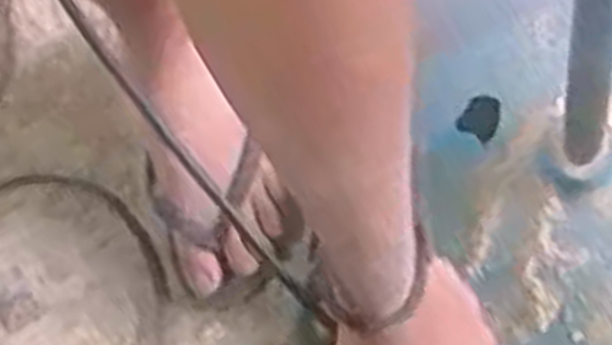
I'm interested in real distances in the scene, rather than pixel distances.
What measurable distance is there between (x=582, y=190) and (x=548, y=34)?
5.66 inches

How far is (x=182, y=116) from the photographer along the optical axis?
96.4 centimetres

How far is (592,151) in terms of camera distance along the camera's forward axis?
0.840 m

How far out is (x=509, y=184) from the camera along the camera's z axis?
867 mm

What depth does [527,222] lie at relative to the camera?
853 mm

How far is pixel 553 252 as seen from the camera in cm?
83.7

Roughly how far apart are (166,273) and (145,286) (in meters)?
0.021

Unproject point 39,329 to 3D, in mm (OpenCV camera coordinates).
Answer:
(-226, 136, 991)

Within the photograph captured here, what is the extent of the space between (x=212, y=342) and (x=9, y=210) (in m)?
0.231

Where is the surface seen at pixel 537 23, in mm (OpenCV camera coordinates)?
(194, -125, 910)

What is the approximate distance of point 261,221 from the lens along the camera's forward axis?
978mm

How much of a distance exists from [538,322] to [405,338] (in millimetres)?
344

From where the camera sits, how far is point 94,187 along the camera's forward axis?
1.033 metres

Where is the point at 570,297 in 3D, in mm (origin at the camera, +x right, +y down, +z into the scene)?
(202, 97, 827)

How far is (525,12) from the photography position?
91.8cm

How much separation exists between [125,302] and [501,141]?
36.0cm

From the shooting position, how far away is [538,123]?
0.876 m
